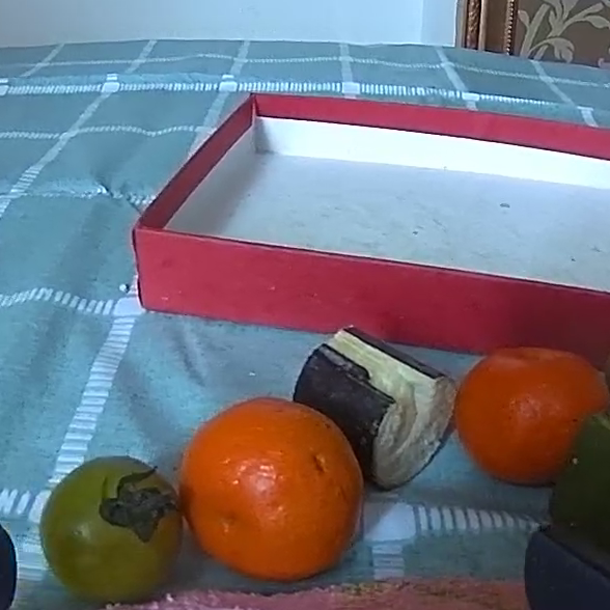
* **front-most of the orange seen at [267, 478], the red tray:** orange
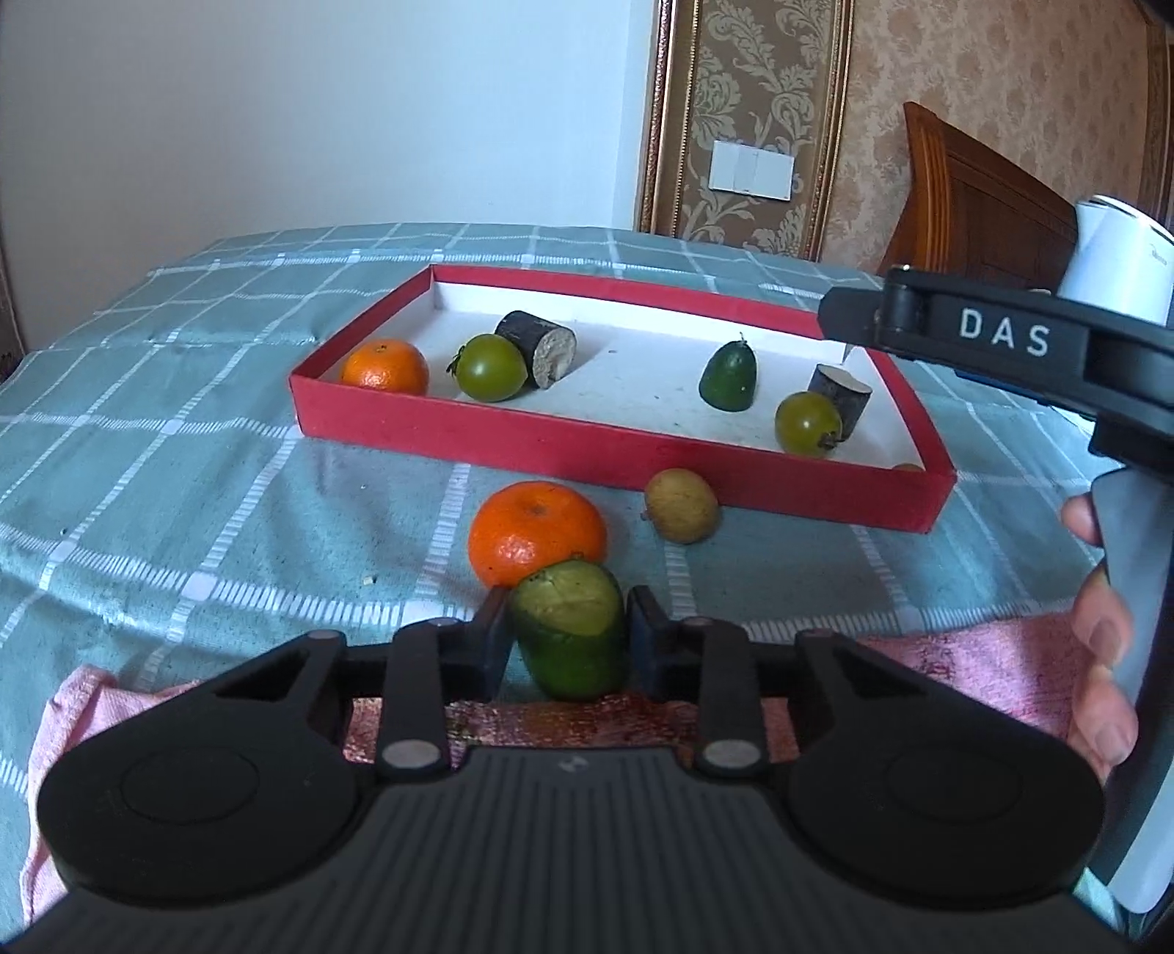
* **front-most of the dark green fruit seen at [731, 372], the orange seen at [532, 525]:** orange
